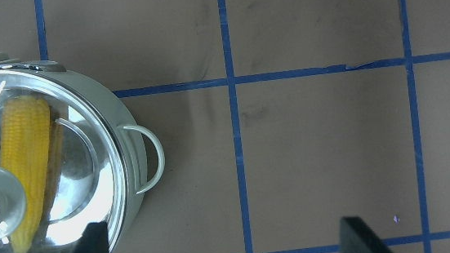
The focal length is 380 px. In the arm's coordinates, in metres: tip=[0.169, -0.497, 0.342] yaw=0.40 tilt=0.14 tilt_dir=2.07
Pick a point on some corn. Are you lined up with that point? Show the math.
Corn: at (24, 127)
Where the gripper would land: (206, 141)
Error right in the image ~ -0.199 m
Error up in the image ~ 0.028 m
Image right, in the arm's axes = (cos(yaw), sin(yaw)) = (cos(0.40), sin(0.40)) = (0.921, 0.389)
Image up, in the arm's axes = (-sin(yaw), cos(yaw)) = (-0.389, 0.921)
Move = error right * image right + error up * image up = -0.199 * (0.921, 0.389) + 0.028 * (-0.389, 0.921) = (-0.194, -0.052) m
Goal = tip + move = (0.169, -0.497) + (-0.194, -0.052) = (-0.025, -0.549) m
Distance to move = sqrt((-0.194)**2 + (-0.052)**2) = 0.201 m
Lined up (within 0.02 m)? 0.201 >= 0.02, so no
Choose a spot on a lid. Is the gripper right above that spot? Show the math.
Lid: at (26, 166)
Where the gripper would land: (206, 141)
Error right in the image ~ -0.199 m
Error up in the image ~ -0.016 m
Image right, in the arm's axes = (cos(yaw), sin(yaw)) = (cos(0.40), sin(0.40)) = (0.921, 0.389)
Image up, in the arm's axes = (-sin(yaw), cos(yaw)) = (-0.389, 0.921)
Move = error right * image right + error up * image up = -0.199 * (0.921, 0.389) + (-0.016) * (-0.389, 0.921) = (-0.177, -0.092) m
Goal = tip + move = (0.169, -0.497) + (-0.177, -0.092) = (-0.008, -0.589) m
Distance to move = sqrt((-0.177)**2 + (-0.092)**2) = 0.199 m
Lined up (within 0.02 m)? 0.199 >= 0.02, so no
